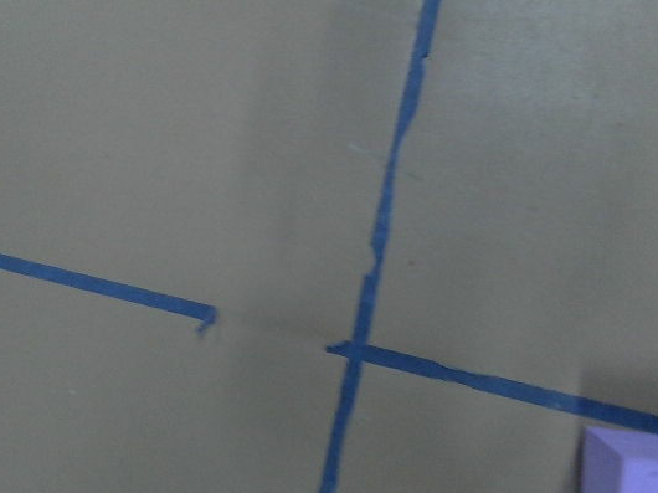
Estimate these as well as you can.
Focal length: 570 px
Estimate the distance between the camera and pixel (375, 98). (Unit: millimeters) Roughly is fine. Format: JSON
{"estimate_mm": 347}
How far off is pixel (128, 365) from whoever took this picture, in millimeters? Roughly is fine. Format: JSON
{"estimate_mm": 358}
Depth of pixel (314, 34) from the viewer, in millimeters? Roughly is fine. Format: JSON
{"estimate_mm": 356}
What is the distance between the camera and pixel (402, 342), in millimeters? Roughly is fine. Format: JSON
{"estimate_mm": 333}
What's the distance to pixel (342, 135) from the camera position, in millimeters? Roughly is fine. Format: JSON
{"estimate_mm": 348}
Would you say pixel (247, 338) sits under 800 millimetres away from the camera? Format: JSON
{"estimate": true}
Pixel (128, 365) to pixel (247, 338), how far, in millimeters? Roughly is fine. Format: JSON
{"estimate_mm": 80}
